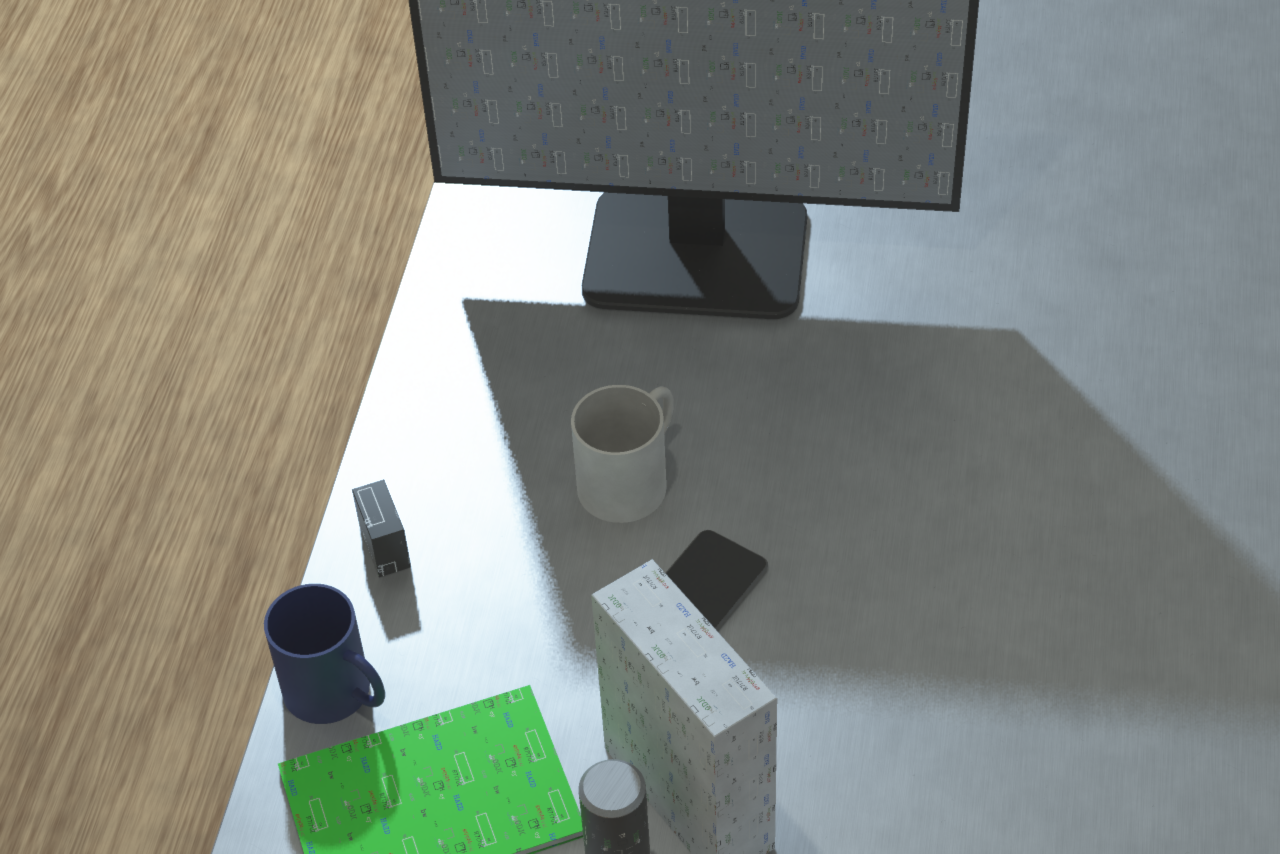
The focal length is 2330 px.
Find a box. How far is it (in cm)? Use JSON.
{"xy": [686, 715], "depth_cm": 177.7}
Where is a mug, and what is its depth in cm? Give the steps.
Location: (326, 673)
Edge pixels: (294, 587), (342, 718)
Size in pixels = sqrt((342 - 294)**2 + (718 - 587)**2) = 140 px
Physical size ~ 12.3 cm
Distance = focal length * physical size / size in pixels = 2330 * 12.3 / 140 = 204.7 cm
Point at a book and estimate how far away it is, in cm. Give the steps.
Location: (438, 786)
Edge pixels: (301, 840), (559, 760)
Size in pixels = sqrt((559 - 301)**2 + (840 - 760)**2) = 270 px
Physical size ~ 22.6 cm
Distance = focal length * physical size / size in pixels = 2330 * 22.6 / 270 = 195.0 cm
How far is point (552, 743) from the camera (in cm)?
199.7
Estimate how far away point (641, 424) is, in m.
2.173
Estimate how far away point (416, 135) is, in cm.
349.8
